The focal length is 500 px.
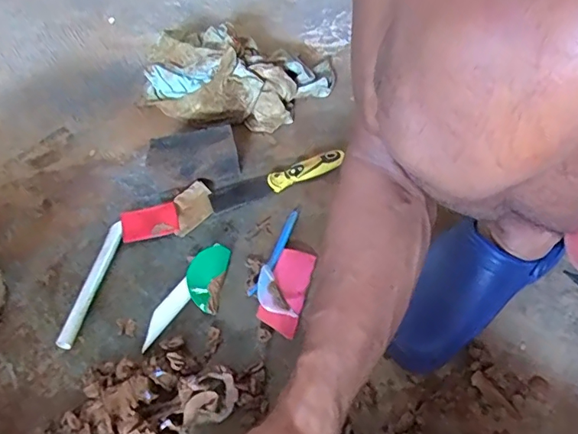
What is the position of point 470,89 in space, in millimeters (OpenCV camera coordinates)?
(63, -44, 172)

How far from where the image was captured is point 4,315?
59.0 cm

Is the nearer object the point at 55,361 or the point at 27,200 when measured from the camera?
the point at 55,361

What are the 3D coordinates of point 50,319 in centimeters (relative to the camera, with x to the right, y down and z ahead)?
(-28.2, 12.1, 58.8)

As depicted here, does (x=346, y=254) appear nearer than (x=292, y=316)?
Yes

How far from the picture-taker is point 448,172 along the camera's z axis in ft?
0.67

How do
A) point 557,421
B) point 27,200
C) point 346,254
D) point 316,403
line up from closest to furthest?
point 316,403
point 346,254
point 557,421
point 27,200

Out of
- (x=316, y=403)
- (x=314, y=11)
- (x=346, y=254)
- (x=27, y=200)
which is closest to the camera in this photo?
(x=316, y=403)

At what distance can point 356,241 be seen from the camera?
367 millimetres

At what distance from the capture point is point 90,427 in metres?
0.49

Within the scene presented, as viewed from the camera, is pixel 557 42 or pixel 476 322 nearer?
pixel 557 42

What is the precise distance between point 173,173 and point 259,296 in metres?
0.22

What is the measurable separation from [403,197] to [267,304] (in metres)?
0.23

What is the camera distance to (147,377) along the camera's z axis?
0.50 metres

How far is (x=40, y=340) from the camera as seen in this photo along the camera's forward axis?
22.24 inches

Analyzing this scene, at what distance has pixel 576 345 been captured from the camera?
0.52 meters

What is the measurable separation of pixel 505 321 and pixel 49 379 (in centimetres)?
49.7

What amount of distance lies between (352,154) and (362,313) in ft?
0.46

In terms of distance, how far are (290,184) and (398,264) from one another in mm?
331

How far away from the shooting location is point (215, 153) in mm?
675

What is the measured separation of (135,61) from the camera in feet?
2.91

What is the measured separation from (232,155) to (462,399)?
413 mm

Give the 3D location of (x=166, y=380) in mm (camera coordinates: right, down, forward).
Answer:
(-124, 165, 502)
